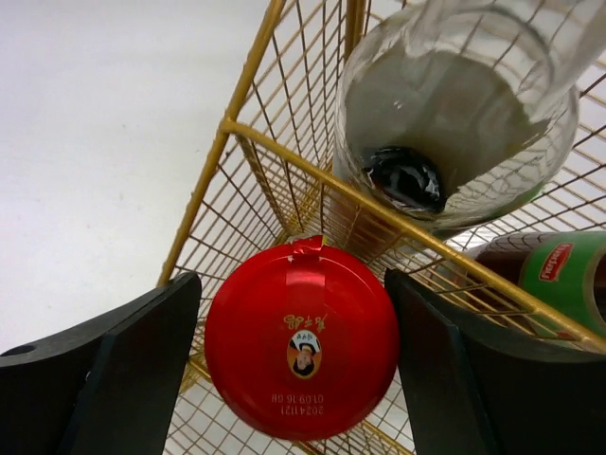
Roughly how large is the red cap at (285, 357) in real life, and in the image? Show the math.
True size ≈ 6.2 cm
Opposite edges: (233, 410), (371, 272)
Size in pixels = √((371 − 233)² + (410 − 272)²) = 195 px
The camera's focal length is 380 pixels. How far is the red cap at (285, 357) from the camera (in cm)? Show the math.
Depth = focal length × true size ÷ size in pixels = 380 × 6.2 ÷ 195 = 12.1 cm
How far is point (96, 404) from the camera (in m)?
0.077
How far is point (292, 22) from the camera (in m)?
0.351
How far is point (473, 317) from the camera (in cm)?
9.4
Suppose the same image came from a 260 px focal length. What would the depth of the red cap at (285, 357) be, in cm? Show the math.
Depth = focal length × true size ÷ size in pixels = 260 × 6.2 ÷ 195 = 8.3 cm
